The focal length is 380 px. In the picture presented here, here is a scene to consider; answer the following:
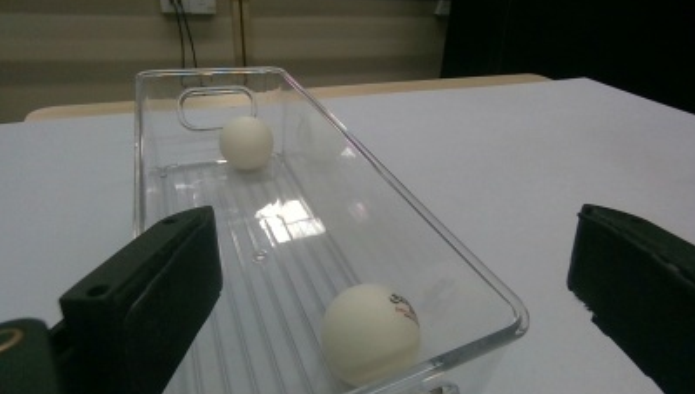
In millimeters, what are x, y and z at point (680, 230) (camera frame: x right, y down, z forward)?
(248, 25, 275)

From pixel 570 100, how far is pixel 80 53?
1376mm

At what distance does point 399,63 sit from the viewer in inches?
67.29

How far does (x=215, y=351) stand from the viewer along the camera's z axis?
16.5 centimetres

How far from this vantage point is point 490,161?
0.34 m

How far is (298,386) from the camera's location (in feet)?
0.51

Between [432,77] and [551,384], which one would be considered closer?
[551,384]

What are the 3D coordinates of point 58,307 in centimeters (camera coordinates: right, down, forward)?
(-13.6, 5.2, 17.9)

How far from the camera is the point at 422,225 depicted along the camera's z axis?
0.14 metres

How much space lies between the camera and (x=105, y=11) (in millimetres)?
1168

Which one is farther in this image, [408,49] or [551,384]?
[408,49]

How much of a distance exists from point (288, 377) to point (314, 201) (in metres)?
0.12

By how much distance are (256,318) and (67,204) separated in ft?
0.52

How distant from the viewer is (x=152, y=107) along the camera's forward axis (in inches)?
10.35

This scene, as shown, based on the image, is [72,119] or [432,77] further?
[432,77]

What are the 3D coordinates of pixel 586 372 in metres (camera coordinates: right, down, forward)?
(0.110, 0.080, 0.170)

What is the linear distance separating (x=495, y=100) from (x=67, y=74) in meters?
1.33

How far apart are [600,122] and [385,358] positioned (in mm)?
469

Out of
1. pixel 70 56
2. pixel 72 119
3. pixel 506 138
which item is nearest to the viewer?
pixel 72 119

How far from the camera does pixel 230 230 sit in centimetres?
23.2

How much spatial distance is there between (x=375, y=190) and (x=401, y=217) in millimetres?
22

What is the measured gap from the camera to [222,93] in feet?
0.93

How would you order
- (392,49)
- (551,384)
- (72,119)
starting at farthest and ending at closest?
(392,49), (72,119), (551,384)
